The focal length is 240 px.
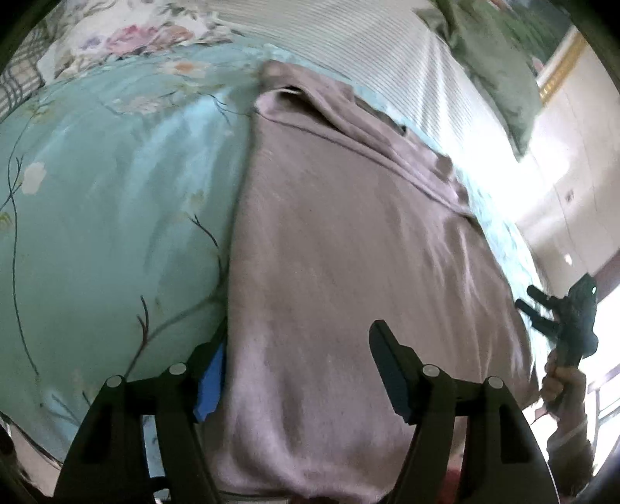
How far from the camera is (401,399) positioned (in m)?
0.071

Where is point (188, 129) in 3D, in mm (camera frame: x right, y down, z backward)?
(-104, -117, -172)

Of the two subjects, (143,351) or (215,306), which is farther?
(215,306)

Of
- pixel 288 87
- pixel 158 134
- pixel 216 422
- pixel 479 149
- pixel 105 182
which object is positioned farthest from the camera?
pixel 479 149

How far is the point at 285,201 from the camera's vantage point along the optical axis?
178 mm

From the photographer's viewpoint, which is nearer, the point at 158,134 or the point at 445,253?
the point at 158,134

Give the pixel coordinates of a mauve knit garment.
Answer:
[341, 248]

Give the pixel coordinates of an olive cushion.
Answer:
(492, 65)

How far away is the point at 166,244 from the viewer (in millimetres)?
114

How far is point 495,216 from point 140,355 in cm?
83.4

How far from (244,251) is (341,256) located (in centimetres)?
7.4

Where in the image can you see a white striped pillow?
(348, 50)

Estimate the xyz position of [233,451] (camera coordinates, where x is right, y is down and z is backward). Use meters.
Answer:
(-0.031, 0.082, -0.076)

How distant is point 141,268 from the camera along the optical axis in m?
0.101

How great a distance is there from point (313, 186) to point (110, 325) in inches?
7.31

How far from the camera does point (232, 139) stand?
0.189 metres

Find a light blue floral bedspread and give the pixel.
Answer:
(97, 216)

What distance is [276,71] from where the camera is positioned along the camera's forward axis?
0.313m

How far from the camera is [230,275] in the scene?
123mm

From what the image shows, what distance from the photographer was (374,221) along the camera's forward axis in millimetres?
224

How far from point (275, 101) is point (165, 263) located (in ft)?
0.827
